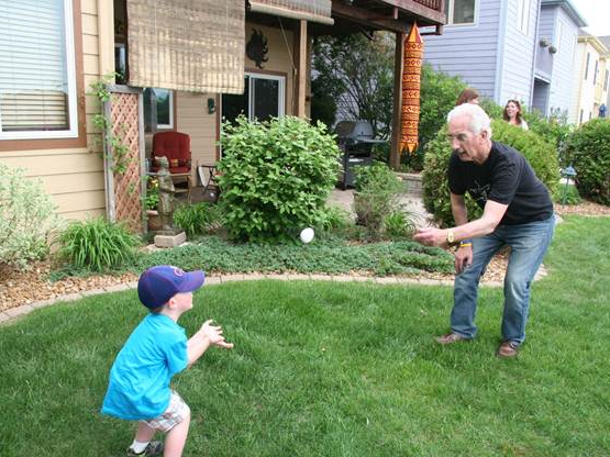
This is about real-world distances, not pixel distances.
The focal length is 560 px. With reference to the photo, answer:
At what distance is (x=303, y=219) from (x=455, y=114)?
2847 millimetres

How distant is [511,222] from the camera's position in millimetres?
3460

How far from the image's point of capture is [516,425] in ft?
9.08

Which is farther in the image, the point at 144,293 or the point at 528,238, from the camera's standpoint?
the point at 528,238

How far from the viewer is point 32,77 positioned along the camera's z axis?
17.6 ft

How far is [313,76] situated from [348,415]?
12043 mm

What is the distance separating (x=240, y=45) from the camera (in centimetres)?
690

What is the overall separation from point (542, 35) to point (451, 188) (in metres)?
18.6

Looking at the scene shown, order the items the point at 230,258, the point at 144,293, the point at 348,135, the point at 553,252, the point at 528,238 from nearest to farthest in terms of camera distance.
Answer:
the point at 144,293 → the point at 528,238 → the point at 230,258 → the point at 553,252 → the point at 348,135

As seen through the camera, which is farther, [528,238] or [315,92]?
[315,92]

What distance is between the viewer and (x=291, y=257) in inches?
213

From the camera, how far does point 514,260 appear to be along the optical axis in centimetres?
346

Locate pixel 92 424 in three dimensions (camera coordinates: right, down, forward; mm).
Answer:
(-995, 921, 2634)

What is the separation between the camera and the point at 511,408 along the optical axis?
9.59ft

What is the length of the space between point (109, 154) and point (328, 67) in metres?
8.86

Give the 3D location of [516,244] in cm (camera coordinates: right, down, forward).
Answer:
(131, 10, 348)

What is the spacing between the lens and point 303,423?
271 centimetres

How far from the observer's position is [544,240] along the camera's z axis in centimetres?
347

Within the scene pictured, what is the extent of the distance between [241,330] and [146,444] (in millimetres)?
1355

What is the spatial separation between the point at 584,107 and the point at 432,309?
27.9 metres

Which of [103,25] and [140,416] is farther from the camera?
[103,25]

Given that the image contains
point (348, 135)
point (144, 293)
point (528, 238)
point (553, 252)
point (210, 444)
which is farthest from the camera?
point (348, 135)

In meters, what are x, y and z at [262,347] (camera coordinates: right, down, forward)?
(-0.26, 0.73, 3.42)
